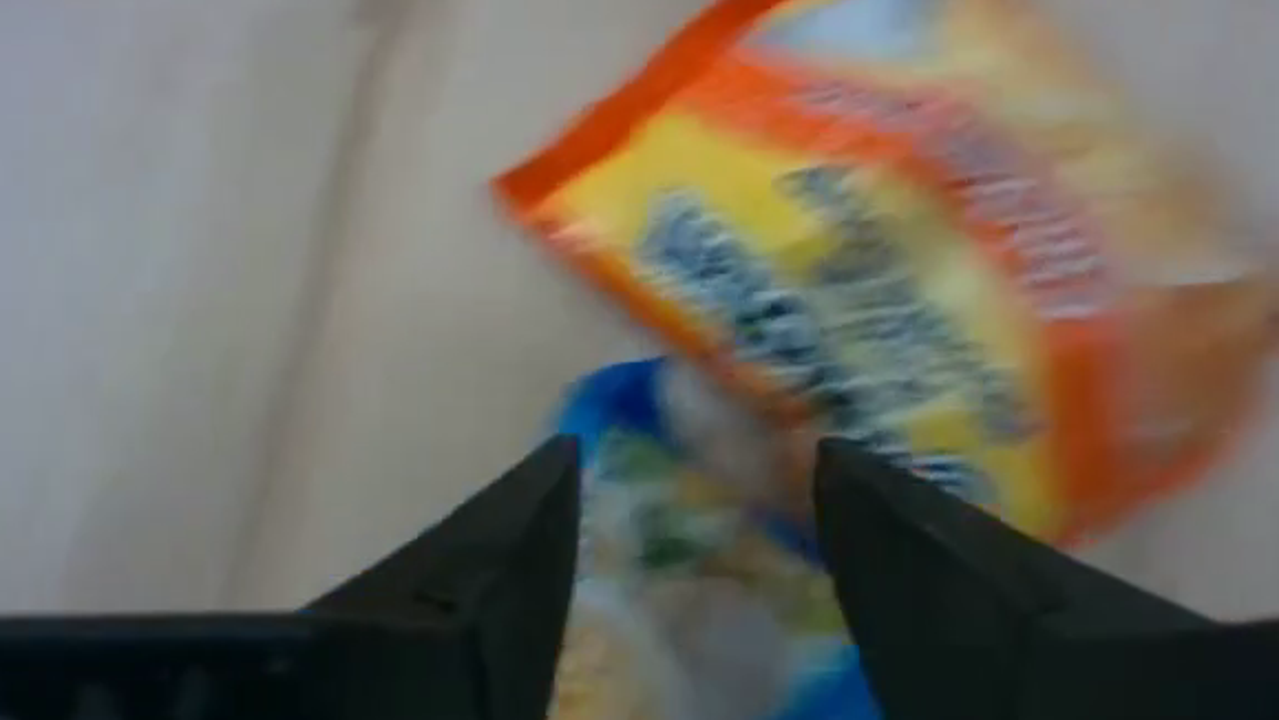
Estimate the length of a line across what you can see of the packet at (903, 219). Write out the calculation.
True span ≈ 14.3 cm
Edges: (683, 34), (1200, 469)
Apparent span = √((1200 - 683)² + (469 - 34)²) = 676 px
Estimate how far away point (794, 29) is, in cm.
13.6
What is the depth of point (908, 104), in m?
0.132
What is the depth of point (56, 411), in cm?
13.9
